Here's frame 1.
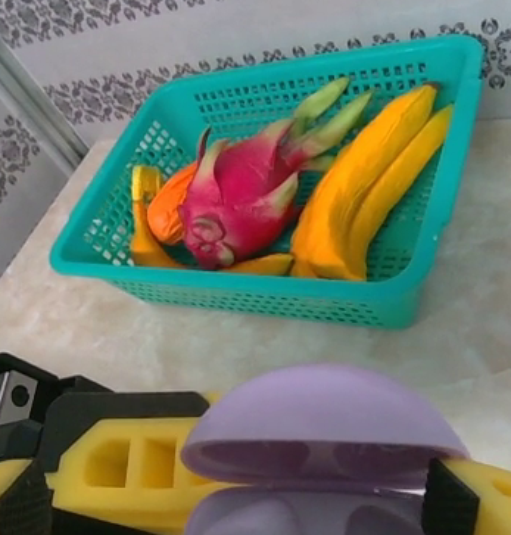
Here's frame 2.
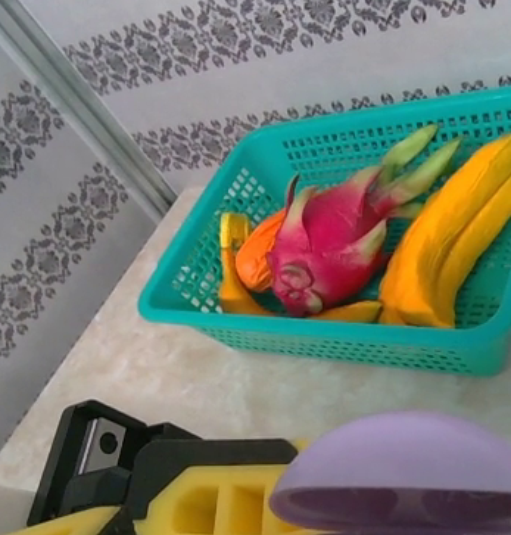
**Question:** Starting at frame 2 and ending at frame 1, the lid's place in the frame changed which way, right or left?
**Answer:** left

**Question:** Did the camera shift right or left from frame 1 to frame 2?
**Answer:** left

